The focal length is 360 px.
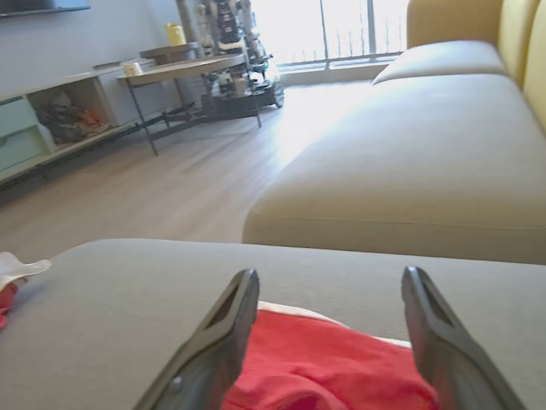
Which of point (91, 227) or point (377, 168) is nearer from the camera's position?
point (377, 168)

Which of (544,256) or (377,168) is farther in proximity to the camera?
(377,168)

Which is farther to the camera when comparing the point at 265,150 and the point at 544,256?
the point at 265,150

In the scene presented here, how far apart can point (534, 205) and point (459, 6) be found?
85.71 inches

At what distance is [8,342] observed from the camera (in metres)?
0.388

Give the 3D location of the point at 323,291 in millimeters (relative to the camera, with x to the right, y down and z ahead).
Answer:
(49, 84, 347)

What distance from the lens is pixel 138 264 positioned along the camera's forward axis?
478mm

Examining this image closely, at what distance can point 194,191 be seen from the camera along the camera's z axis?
1716mm

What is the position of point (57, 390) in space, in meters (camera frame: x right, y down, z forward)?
(-0.176, 0.153, 0.312)

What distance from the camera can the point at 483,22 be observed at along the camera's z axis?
6.673ft

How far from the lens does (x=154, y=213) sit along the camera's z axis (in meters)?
1.601

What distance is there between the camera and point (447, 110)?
0.892 m

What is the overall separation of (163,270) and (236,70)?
2680 millimetres

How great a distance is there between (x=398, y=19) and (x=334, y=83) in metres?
0.816

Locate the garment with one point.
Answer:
(323, 392)

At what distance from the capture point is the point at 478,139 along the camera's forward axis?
2.275 ft

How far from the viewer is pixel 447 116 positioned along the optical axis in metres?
0.848

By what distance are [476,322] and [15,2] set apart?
9.139ft
